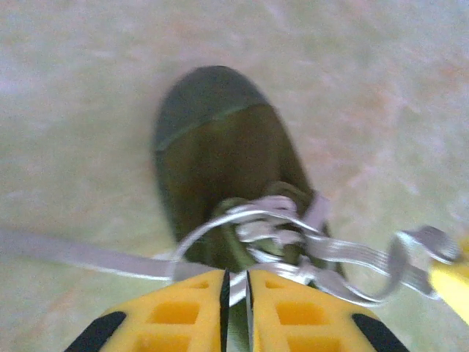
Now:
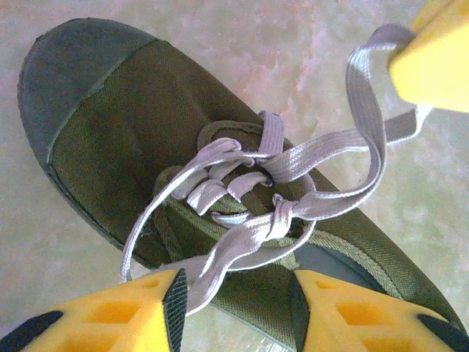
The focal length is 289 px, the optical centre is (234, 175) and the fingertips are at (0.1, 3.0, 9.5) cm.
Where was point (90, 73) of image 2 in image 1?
[217, 105]
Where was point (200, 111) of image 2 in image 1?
[275, 168]
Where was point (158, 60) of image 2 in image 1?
[263, 119]
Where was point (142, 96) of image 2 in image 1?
[241, 138]
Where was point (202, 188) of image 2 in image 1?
[255, 225]
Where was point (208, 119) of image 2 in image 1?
[278, 177]
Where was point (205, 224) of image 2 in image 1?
[240, 249]
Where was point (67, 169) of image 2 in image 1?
[169, 162]
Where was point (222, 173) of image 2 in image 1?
[274, 221]
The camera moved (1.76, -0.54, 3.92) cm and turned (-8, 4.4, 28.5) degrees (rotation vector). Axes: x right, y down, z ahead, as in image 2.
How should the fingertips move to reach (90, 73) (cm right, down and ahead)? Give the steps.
In image 1: (217, 105)
Lens distortion: small
Without the rotation = (217, 105) rotated by (8, -4.4, -28.5) degrees = (151, 84)
Disparity in x = 151 − 90 = 61 px
Pixels from centre = 151 − 234 = -83 px
Depth = (focal length × move right − pixels from centre × move ahead) ÷ disparity = (289 × 1.76 − (-83) × 3.92) ÷ 61 = (508.64 − (-325.36)) ÷ 61 = 834 ÷ 61 = 13.7 cm
Right of the camera = (x − centre x) × depth ÷ focal length = (90 − 234) × 13.7 ÷ 289 = -6.8 cm
Down from the camera = (y − centre y) × depth ÷ focal length = (73 − 175) × 13.7 ÷ 289 = -4.8 cm
From the fingertips = (right, down, depth) − fingertips = (-6.8, -4.8, 13.7) − (0.1, 3.0, 9.5) = (-6.9, -7.8, 4.2) cm
Between the fingers? no
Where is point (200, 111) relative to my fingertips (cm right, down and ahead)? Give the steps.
In image 1: (275, 168)
Lens distortion: small
Without the rotation = (275, 168) rotated by (8, -4.4, -28.5) degrees = (236, 115)
Disparity in x = 236 − 200 = 36 px
Pixels from centre = 236 − 234 = 2 px
Depth = (focal length × move right − pixels from centre × move ahead) ÷ disparity = (289 × 1.76 − 2 × 3.92) ÷ 36 = (508.64 − 7.84) ÷ 36 = 500.8 ÷ 36 = 13.9 cm
Right of the camera = (x − centre x) × depth ÷ focal length = (200 − 234) × 13.9 ÷ 289 = -1.6 cm
Down from the camera = (y − centre y) × depth ÷ focal length = (111 − 175) × 13.9 ÷ 289 = -3.1 cm
From the fingertips = (right, down, depth) − fingertips = (-1.6, -3.1, 13.9) − (0.1, 3.0, 9.5) = (-1.7, -6.1, 4.4) cm
Between the fingers? no
